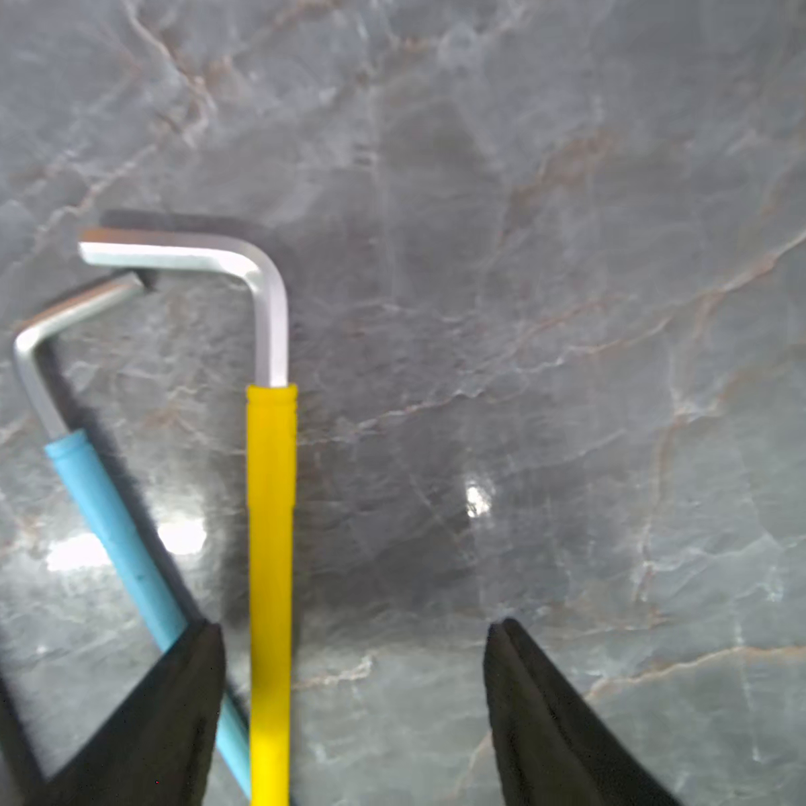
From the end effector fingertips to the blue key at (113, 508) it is 57 mm.
